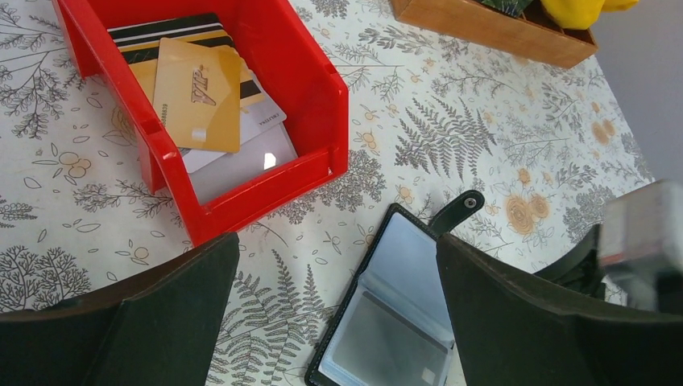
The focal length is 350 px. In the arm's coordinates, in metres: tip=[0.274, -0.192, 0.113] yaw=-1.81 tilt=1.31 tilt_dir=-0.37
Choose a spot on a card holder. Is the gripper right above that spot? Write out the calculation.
Card holder: pixel (387, 342)
Going straight down, the gripper lands at: (271, 279)
Offset right in the picture: about 0.086 m
Offset up in the picture: about -0.039 m
Picture right, in the arm's axes = (cos(yaw), sin(yaw)) = (cos(-1.81), sin(-1.81)) = (-0.237, -0.972)
Picture up, in the arm's axes = (-sin(yaw), cos(yaw)) = (0.972, -0.237)
Move = offset right * picture right + offset up * picture up = 0.086 * (-0.237, -0.972) + (-0.039) * (0.972, -0.237) = (-0.058, -0.074) m
New position = tip + move = (0.274, -0.192) + (-0.058, -0.074) = (0.216, -0.266) m
Distance to move = sqrt((-0.058)^2 + (-0.074)^2) = 0.094 m
Lined up (within 0.02 m)? 0.094 >= 0.02, so no
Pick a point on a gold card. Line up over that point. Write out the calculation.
Gold card: pixel (197, 70)
Going straight down, the gripper lands at: (271, 279)
Offset right in the picture: about -0.072 m
Offset up in the picture: about 0.134 m
Picture right, in the arm's axes = (cos(yaw), sin(yaw)) = (cos(-1.81), sin(-1.81)) = (-0.237, -0.972)
Picture up, in the arm's axes = (-sin(yaw), cos(yaw)) = (0.972, -0.237)
Move = offset right * picture right + offset up * picture up = -0.072 * (-0.237, -0.972) + 0.134 * (0.972, -0.237) = (0.147, 0.038) m
New position = tip + move = (0.274, -0.192) + (0.147, 0.038) = (0.421, -0.154) m
Distance to move = sqrt(0.147^2 + 0.038^2) = 0.152 m
Lined up before the move (within 0.02 m)? 0.152 >= 0.02, so no
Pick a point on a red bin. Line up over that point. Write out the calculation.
Red bin: pixel (278, 48)
Going straight down, the gripper lands at: (271, 279)
Offset right in the picture: about -0.023 m (measured parallel to the ground, though from here the point appears right of the landing spot)
Offset up in the picture: about 0.147 m
Picture right, in the arm's axes = (cos(yaw), sin(yaw)) = (cos(-1.81), sin(-1.81)) = (-0.237, -0.972)
Picture up, in the arm's axes = (-sin(yaw), cos(yaw)) = (0.972, -0.237)
Move = offset right * picture right + offset up * picture up = -0.023 * (-0.237, -0.972) + 0.147 * (0.972, -0.237) = (0.148, -0.012) m
New position = tip + move = (0.274, -0.192) + (0.148, -0.012) = (0.422, -0.204) m
Distance to move = sqrt(0.148^2 + (-0.012)^2) = 0.148 m
Lined up before the move (within 0.02 m)? 0.148 >= 0.02, so no
